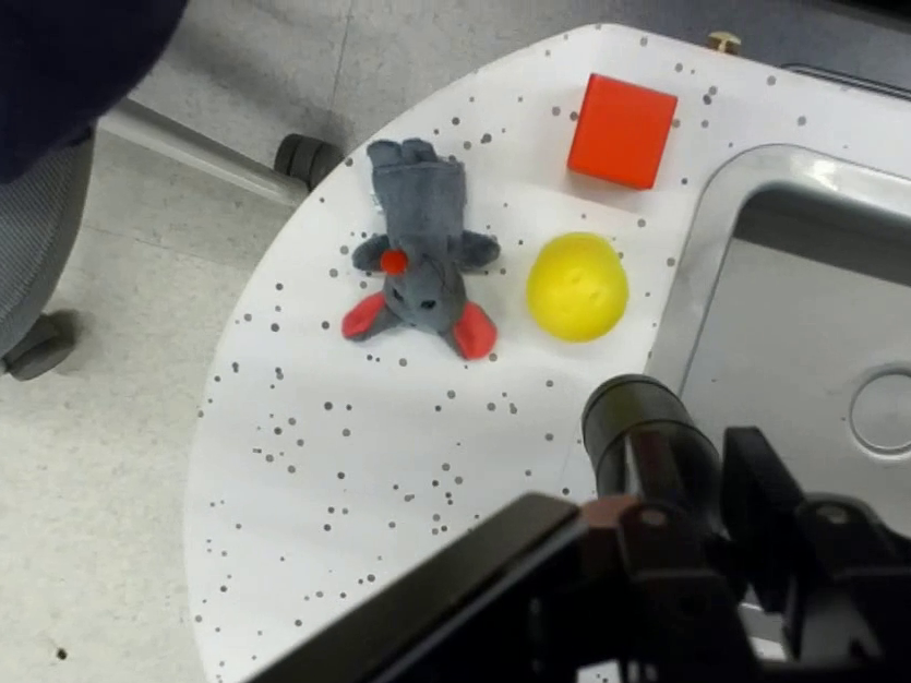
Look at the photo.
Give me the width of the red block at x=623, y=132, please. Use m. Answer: 0.028
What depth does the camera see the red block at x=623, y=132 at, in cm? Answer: 25.2
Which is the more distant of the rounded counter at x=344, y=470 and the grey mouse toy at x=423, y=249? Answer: rounded counter
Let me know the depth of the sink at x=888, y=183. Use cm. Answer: 27.9
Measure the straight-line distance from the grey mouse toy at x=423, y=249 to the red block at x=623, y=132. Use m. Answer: 0.073
